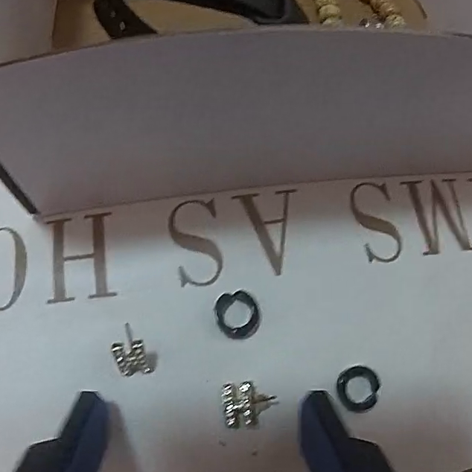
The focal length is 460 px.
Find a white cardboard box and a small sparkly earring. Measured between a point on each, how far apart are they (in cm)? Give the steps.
White cardboard box: at (258, 112), depth ≈ 10.7 cm
Small sparkly earring: at (243, 403), depth ≈ 12.8 cm
Offset in the image plane ≈ 7.7 cm
Depth offset = 12.8 - 10.7 = 2.1 cm
Straight-line distance = √(offset in the image plane² + depth offset²) = √(7.7² + 2.1²) = 8.0 cm
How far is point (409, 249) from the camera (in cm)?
14.1
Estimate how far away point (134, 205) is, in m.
0.146
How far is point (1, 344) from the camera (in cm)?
13.4
